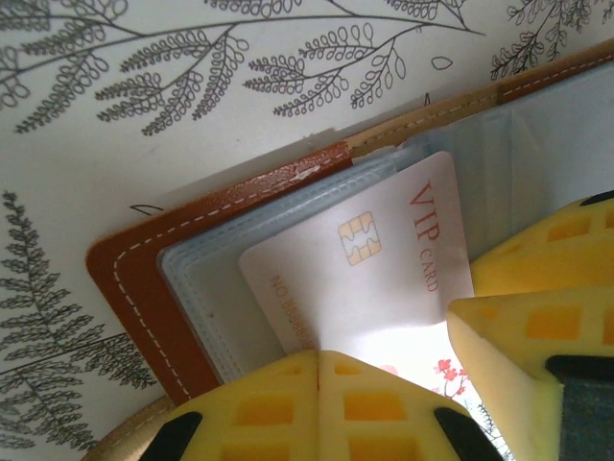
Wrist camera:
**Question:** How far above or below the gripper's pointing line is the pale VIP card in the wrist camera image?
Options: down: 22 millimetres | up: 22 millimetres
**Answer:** up: 22 millimetres

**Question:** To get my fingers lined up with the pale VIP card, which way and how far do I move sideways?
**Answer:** right: 10 millimetres

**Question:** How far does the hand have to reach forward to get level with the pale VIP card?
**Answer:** 6 millimetres

